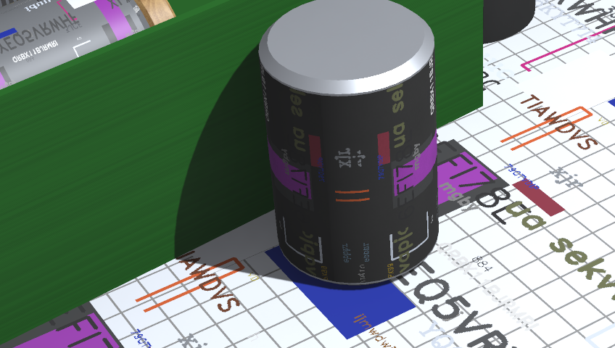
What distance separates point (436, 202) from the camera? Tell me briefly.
Maybe 0.688 m.
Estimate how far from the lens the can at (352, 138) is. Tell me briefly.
0.633 m or so.
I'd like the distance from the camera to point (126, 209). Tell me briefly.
0.678 m.
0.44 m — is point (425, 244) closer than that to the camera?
No.
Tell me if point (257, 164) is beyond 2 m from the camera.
No.
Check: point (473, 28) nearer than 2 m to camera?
Yes.
